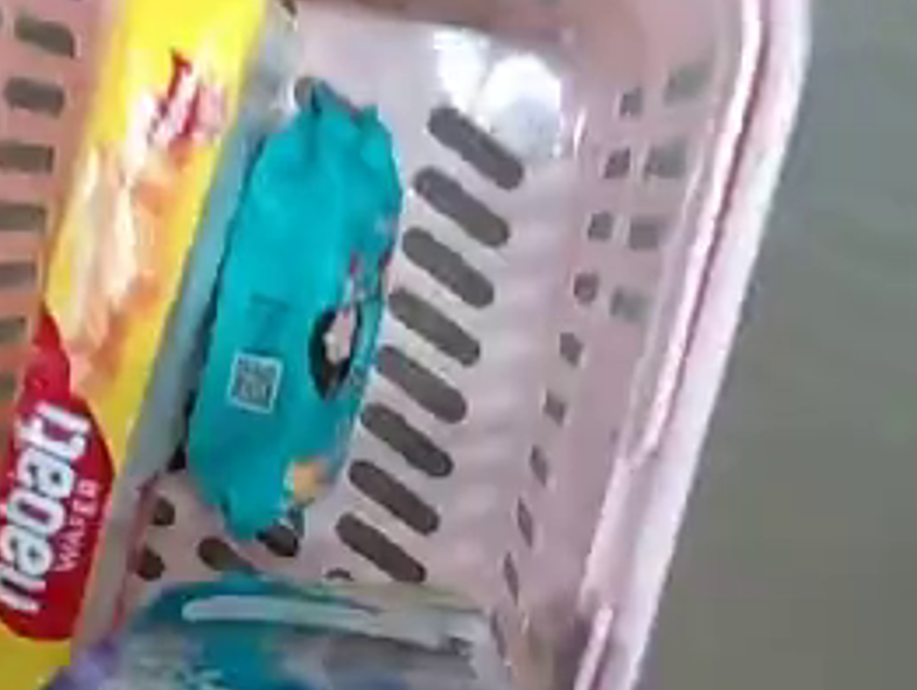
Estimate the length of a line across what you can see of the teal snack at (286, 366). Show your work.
Real size ~ 12.3 cm
Edges: (251, 533), (344, 102)
Apparent size = sqrt((344 - 251)**2 + (533 - 102)**2) = 441 px
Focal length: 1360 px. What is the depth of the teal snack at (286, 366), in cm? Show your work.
Depth = focal length * real size / apparent size = 1360 * 12.3 / 441 = 37.9 cm
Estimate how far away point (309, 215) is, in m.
0.364
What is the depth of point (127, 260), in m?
0.323
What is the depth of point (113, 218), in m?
0.321
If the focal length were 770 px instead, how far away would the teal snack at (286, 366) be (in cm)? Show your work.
Depth = focal length * real size / apparent size = 770 * 12.3 / 441 = 21.5 cm
